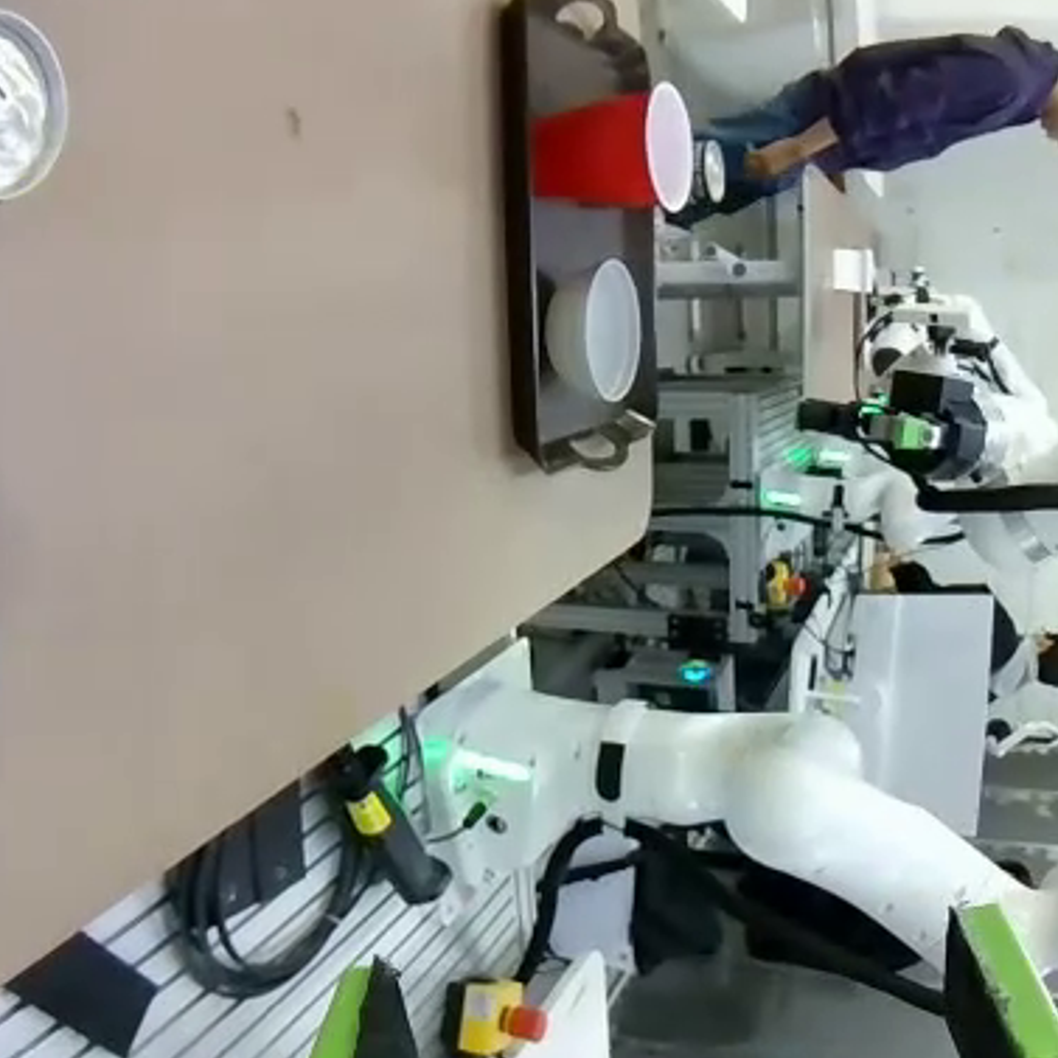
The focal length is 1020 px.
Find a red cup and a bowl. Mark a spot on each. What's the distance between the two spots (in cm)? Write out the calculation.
Red cup: pixel (621, 150), depth: about 72.9 cm
Bowl: pixel (590, 324), depth: about 75.8 cm
Gap across the image: about 13.4 cm
Depth gap = 75.8 - 72.9 = 2.9 cm
Distance = sqrt(gap across the image^2 + depth gap^2) = sqrt(13.4^2 + 2.9^2) = 13.7 cm
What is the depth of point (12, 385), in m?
0.342
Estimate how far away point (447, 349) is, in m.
0.664
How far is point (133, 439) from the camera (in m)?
0.410
